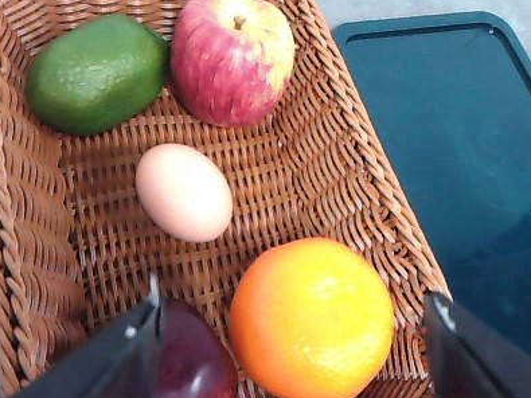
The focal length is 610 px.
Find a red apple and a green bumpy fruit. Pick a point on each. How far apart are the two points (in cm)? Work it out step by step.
Red apple: pixel (233, 42), depth ≈ 32.4 cm
Green bumpy fruit: pixel (98, 73), depth ≈ 31.6 cm
Gap across the image ≈ 7.1 cm
Depth gap = 32.4 − 31.6 = 0.8 cm
Distance = √(gap across the image² + depth gap²) = √(7.1² + 0.8²) = 7.1 cm
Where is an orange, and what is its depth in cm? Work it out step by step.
Position in the image: (311, 320)
Opposite edges: (275, 395), (349, 248)
Size in pixels = √((349 − 275)² + (395 − 248)²) = 165 px
Real size ≈ 7.4 cm
Distance = focal length × real size ÷ size in pixels = 610 × 7.4 ÷ 165 = 27.4 cm
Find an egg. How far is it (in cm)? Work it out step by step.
Position in the image: (184, 194)
Opposite edges: (144, 153), (223, 232)
Size in pixels = √((223 − 144)² + (232 − 153)²) = 112 px
Real size ≈ 5.8 cm
Distance = focal length × real size ÷ size in pixels = 610 × 5.8 ÷ 112 = 31.6 cm
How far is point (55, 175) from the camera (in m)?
0.330
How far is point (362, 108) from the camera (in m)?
0.347
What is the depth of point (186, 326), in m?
0.255
